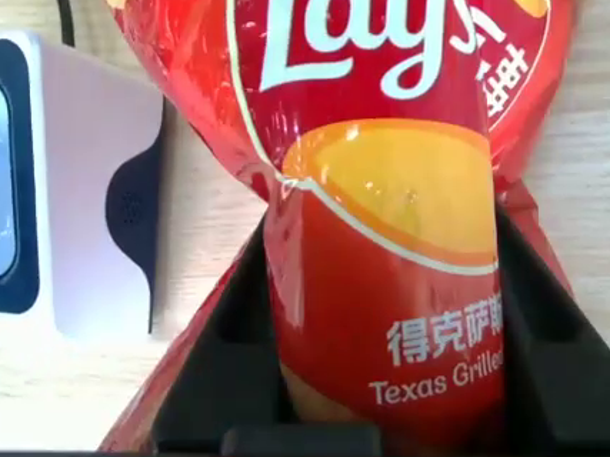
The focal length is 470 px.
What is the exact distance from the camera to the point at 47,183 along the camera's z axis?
0.165 m

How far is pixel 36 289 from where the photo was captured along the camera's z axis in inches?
6.52

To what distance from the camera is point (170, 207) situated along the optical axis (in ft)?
0.732

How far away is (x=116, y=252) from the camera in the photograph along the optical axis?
19.1 centimetres

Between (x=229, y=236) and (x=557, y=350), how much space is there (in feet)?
0.522

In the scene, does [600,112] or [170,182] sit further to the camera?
[170,182]

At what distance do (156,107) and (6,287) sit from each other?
0.302ft

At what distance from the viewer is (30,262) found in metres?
0.166

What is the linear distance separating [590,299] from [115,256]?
183mm

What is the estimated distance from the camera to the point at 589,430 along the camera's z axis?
60 mm

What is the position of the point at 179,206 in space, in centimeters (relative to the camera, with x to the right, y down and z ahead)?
(-5.7, -1.0, 22.2)

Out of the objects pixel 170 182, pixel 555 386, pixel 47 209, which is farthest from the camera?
pixel 170 182

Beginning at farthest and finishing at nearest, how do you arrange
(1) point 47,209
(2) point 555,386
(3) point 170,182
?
(3) point 170,182
(1) point 47,209
(2) point 555,386

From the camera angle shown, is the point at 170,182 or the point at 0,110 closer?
the point at 0,110

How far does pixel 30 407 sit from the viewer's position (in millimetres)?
241

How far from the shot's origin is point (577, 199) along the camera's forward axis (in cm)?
16.9

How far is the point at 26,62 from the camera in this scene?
16.3cm

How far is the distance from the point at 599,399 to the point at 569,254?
121mm

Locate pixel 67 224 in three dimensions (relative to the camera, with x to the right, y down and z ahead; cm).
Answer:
(-8.2, -0.1, 17.1)

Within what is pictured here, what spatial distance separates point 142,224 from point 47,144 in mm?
51

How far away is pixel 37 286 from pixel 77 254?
1.6 centimetres

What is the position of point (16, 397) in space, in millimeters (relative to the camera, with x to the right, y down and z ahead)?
(-142, 84, 245)

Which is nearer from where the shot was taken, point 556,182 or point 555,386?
point 555,386
